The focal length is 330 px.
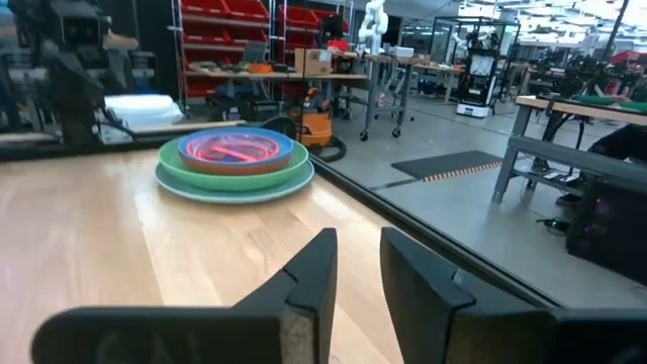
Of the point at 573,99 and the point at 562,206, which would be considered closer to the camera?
the point at 573,99

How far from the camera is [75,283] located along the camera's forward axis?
1.010ft

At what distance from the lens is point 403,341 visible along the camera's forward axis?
0.083m

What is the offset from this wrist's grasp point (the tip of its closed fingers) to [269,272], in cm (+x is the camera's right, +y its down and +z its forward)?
(-6.9, 7.4, 24.0)

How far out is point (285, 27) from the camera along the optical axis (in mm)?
3611

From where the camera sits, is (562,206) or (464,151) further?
(464,151)

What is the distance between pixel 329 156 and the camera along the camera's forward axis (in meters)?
3.248

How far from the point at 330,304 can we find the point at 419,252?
0.087ft

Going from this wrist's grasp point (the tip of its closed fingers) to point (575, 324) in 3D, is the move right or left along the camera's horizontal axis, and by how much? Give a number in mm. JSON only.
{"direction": "right", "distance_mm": 16}

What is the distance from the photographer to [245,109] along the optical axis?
9.510ft

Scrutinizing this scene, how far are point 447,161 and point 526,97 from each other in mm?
1240

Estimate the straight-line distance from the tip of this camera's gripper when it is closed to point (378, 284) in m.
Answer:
0.254

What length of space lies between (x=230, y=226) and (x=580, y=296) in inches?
77.19

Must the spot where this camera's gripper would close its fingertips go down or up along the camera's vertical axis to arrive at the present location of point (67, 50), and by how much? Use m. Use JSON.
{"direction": "up", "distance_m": 0.203}

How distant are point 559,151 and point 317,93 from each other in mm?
2132

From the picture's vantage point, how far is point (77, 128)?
59.4 cm

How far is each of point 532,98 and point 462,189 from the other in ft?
2.958

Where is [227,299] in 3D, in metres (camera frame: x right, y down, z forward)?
(-0.090, 0.108, 0.307)

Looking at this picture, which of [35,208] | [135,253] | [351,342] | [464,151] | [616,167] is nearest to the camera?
[351,342]

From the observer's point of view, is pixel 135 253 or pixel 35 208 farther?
pixel 35 208

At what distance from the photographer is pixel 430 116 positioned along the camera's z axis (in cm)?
526.6

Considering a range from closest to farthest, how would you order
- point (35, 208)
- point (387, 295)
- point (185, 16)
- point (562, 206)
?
point (387, 295) → point (35, 208) → point (562, 206) → point (185, 16)

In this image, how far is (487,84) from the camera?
5.275m

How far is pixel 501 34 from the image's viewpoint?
16.357ft

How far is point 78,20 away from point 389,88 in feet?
13.675

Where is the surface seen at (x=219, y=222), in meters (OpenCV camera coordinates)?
(-0.137, 0.049, 0.430)

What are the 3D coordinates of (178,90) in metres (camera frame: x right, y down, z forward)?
(-1.560, -1.012, 3.493)
